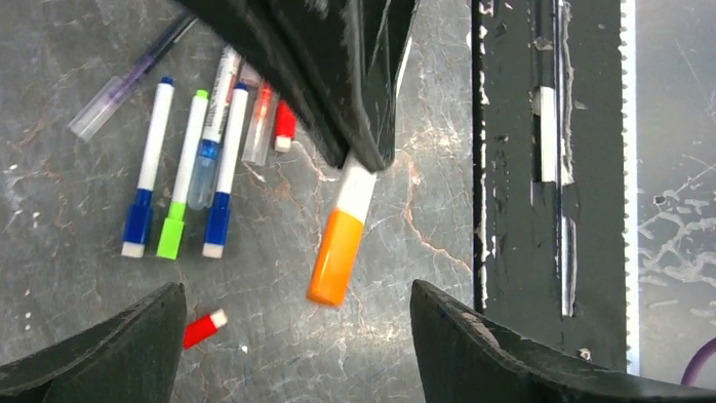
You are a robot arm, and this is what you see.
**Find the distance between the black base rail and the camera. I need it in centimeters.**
32.0 centimeters

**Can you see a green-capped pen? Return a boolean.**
true

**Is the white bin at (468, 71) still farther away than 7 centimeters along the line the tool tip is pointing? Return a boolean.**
I can't spot any white bin.

